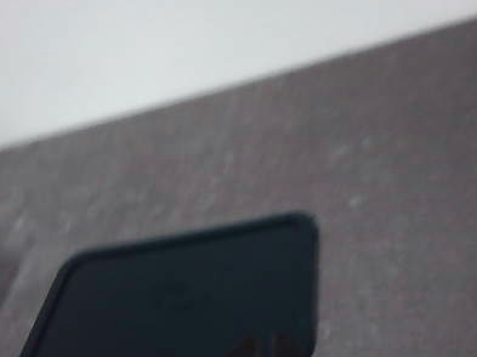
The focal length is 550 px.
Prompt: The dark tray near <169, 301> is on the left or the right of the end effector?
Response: left

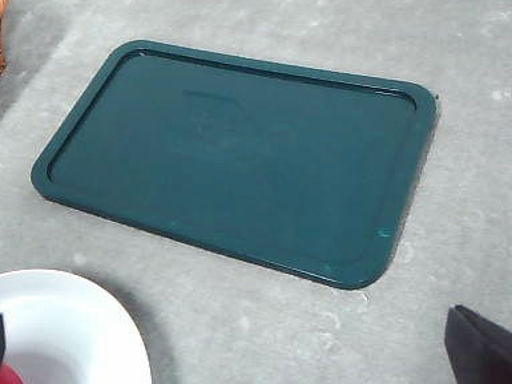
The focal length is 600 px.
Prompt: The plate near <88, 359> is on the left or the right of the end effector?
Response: left

